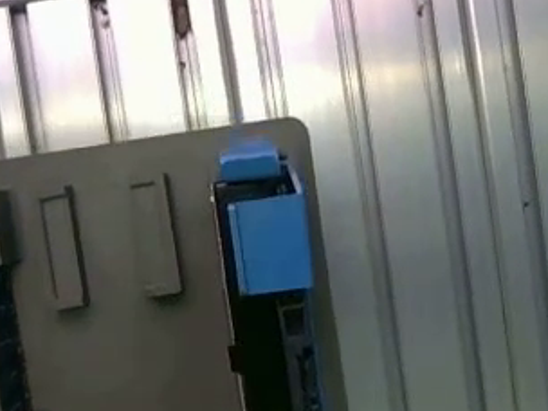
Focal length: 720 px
Q1. delta depth the spot at [11, 127] vs the disk at pixel [276, 366]? A rough figure will do. Reply in plain English.
A1. From the viewpoint, the spot at [11, 127] is farther than the disk at pixel [276, 366] by approximately 15cm.

Q2. Guess how far the spot at [110, 179] is from the lens. A rough figure will do. Reply in plain English.
A2. The depth of the spot at [110, 179] is 35cm.

Q3. Please report the distance between the lens and the spot at [336, 118]. A rough figure will do. Reply in plain English.
A3. The spot at [336, 118] sits 36cm from the camera.

Q4. Tell me if the spot at [442, 173] is nearer to the camera than 50cm. Reply YES or NO.
A4. YES

Q5. Where along the depth axis is the spot at [228, 395], counting from the camera? A rough figure will do. Reply in plain English.
A5. The estimated depth of the spot at [228, 395] from the camera is 35cm.

Q6. What's the z-distance of the spot at [437, 20] from the camera? A rough figure will do. Reply in plain English.
A6. The camera is separated from the spot at [437, 20] by 36cm.

Q7. Distance of the spot at [4, 204] relative to the disk at pixel [276, 366]? A rough figure will do. Reply in plain English.
A7. As the crow flies, the disk at pixel [276, 366] to the spot at [4, 204] is 19cm.

Q8. How far from the camera would you say the spot at [4, 204] is? A rough figure will do. Reply in plain English.
A8. In this image, the depth of the spot at [4, 204] is roughly 34cm.

